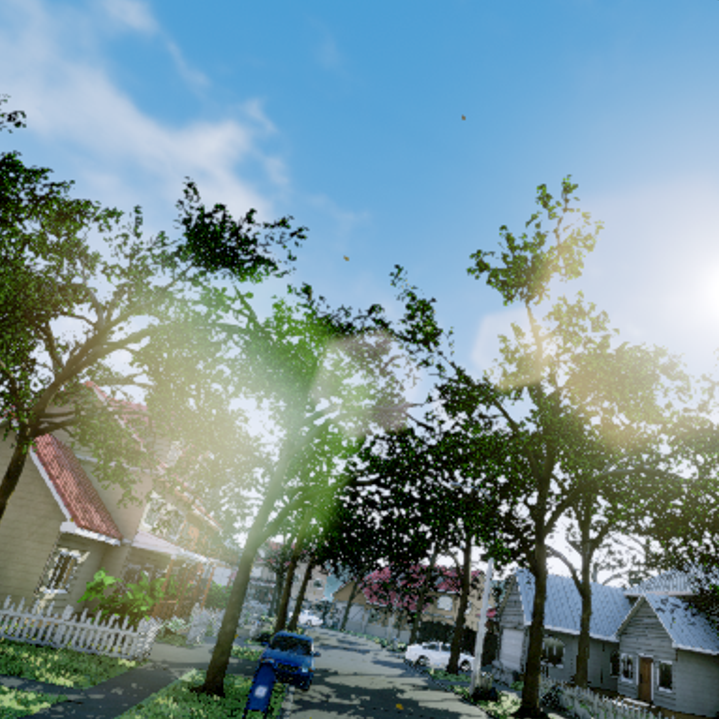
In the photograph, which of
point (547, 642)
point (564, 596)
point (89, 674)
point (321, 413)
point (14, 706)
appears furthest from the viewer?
point (564, 596)

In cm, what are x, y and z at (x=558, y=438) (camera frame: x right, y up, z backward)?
(749, -300, -2121)

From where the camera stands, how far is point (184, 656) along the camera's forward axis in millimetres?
21785

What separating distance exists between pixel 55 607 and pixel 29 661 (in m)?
9.07

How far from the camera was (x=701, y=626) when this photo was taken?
28897mm

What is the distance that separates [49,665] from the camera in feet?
50.1

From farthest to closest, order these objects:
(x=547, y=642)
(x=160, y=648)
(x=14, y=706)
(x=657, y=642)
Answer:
(x=547, y=642)
(x=657, y=642)
(x=160, y=648)
(x=14, y=706)

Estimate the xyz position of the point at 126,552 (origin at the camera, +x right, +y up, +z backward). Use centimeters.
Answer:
(-936, -822, -2695)

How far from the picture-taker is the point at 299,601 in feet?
167

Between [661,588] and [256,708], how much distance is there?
3176cm

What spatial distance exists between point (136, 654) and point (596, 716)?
16.0 metres

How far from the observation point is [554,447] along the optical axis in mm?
23426

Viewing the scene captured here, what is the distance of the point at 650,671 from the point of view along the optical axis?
2940 centimetres

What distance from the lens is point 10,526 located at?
2241 cm

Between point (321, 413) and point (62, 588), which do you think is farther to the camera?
point (62, 588)

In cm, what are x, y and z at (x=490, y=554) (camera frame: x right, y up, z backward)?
(445, -645, -1907)

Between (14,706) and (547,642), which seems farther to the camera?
(547,642)

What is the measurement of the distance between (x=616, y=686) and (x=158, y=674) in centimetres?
2936

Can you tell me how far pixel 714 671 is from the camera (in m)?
27.1

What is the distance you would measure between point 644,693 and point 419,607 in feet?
74.8

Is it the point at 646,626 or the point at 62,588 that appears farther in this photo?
the point at 646,626

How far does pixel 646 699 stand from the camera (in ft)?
95.5

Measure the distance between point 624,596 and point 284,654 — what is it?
2893cm
